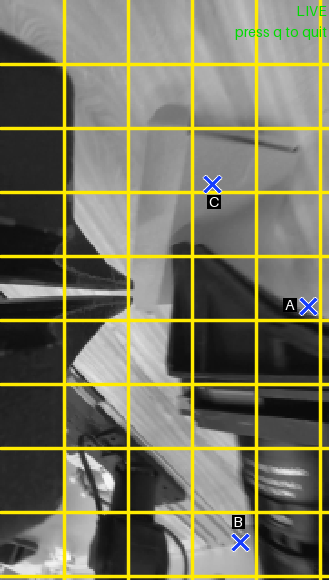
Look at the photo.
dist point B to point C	67.4 cm
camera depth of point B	56.3 cm
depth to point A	27.9 cm
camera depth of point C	18.3 cm
